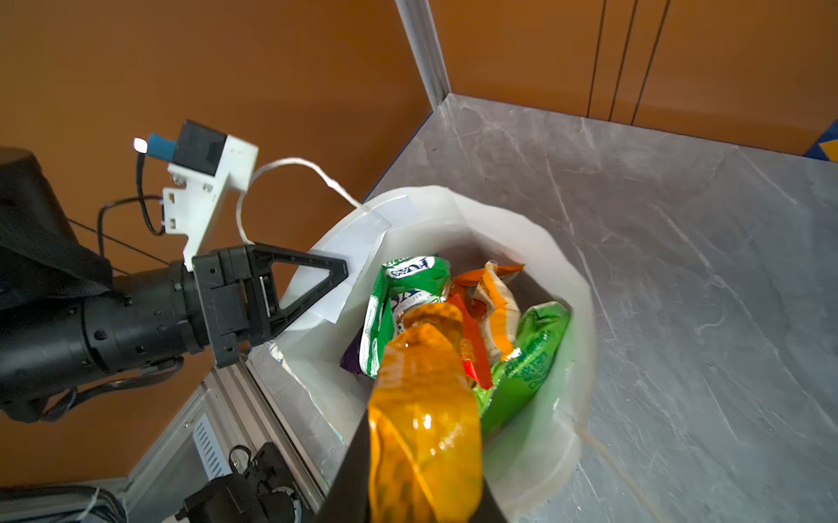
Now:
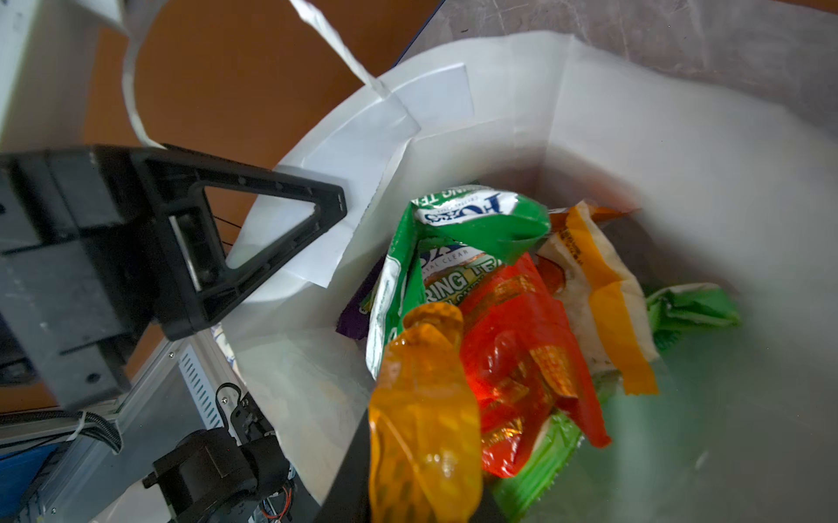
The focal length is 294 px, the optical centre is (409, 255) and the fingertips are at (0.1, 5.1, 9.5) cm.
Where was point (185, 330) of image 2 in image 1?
[260, 339]
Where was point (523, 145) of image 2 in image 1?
[457, 230]
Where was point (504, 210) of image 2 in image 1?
[429, 265]
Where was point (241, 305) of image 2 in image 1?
[285, 330]
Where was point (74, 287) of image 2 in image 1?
[231, 304]
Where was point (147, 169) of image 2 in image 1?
[253, 254]
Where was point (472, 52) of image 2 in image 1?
[408, 191]
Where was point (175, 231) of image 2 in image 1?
[261, 284]
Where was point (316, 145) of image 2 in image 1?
[331, 238]
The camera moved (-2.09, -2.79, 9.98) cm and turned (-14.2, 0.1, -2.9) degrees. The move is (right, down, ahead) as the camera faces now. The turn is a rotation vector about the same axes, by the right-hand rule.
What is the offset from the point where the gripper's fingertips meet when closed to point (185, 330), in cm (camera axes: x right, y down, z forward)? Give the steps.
Match in image 1: (260, 339)
Lens distortion: small
Corrected for the turn = (260, 339) rotated by (14.2, -0.1, 2.9) degrees = (262, 257)
Parallax in x = 262 − 185 = 77 px
Pixels from centre = 262 − 409 = -147 px
Depth = (focal length × move right − pixels from centre × move ahead) / parallax = (294 × (-2.09) − (-147) × 9.98) / 77 = (-614.46 − (-1467.06)) / 77 = 852.6 / 77 = 11.1 cm
Right of the camera ≈ -8.5 cm
Down from the camera ≈ 2.6 cm
Offset = (right, down, depth) − fingertips = (-8.5, 2.6, 11.1) − (0.1, 5.1, 9.5) = (-8.6, -2.5, 1.6) cm
Between the fingers? no
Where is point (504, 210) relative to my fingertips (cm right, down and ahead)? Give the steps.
Match in image 1: (429, 265)
Lens distortion: small
Corrected for the turn = (429, 265) rotated by (14.2, -0.1, 2.9) degrees = (430, 192)
Parallax in x = 430 − 504 = -74 px
Pixels from centre = 430 − 409 = 21 px
Depth = (focal length × move right − pixels from centre × move ahead) / parallax = (294 × (-2.09) − 21 × 9.98) / (-74) = (-614.46 − 209.58) / (-74) = -824.04 / (-74) = 11.1 cm
Right of the camera = (x − centre x) × depth / focal length = (504 − 409) × 11.1 / 294 = 3.6 cm
Down from the camera = (y − centre y) × depth / focal length = (210 − 255) × 11.1 / 294 = -1.7 cm
Offset = (right, down, depth) − fingertips = (3.6, -1.7, 11.1) − (0.1, 5.1, 9.5) = (3.5, -6.8, 1.6) cm
Between the fingers? no
